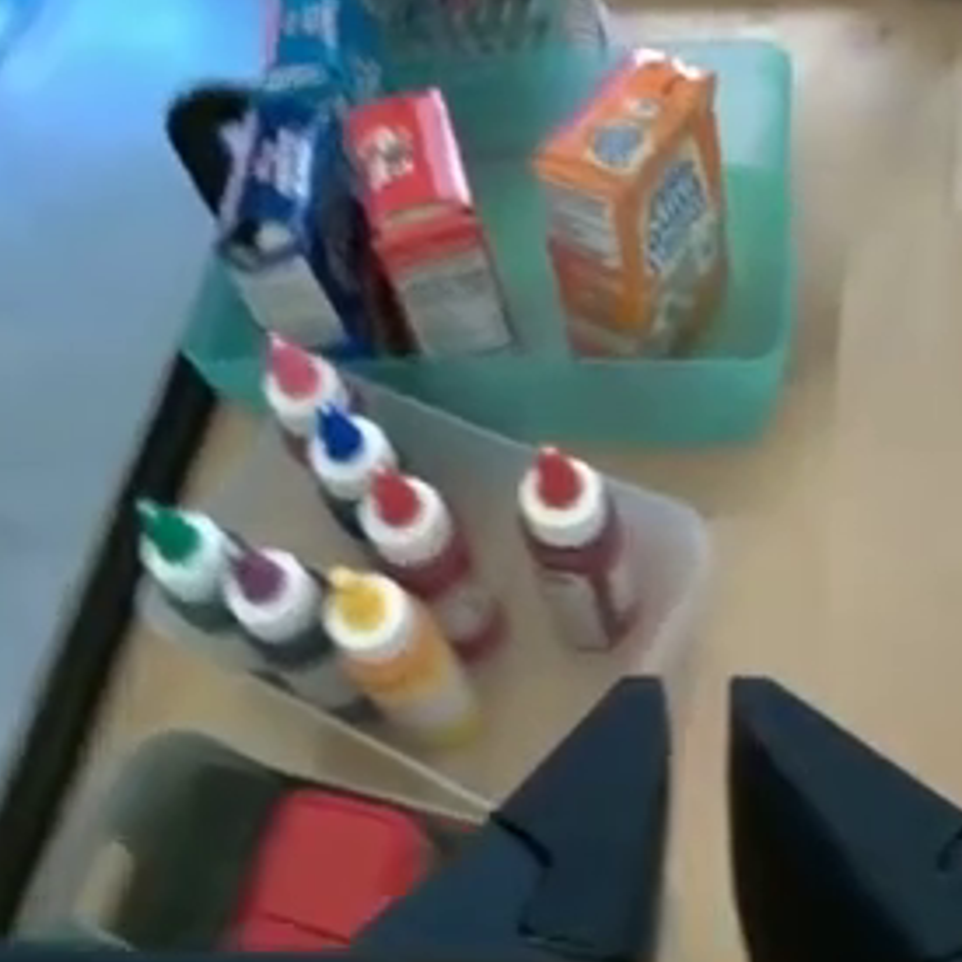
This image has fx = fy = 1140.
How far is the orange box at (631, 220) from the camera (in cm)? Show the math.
True size ≈ 11.1 cm
Edge pixels: (621, 69), (641, 352)
Size in the image = √((641 − 621)² + (352 − 69)²) = 284 px
Distance from the camera = focal length × true size / size in the image = 1140 × 11.1 / 284 = 44.6 cm
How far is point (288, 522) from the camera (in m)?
0.497
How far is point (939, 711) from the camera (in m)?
0.427
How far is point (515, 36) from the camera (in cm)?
55.2
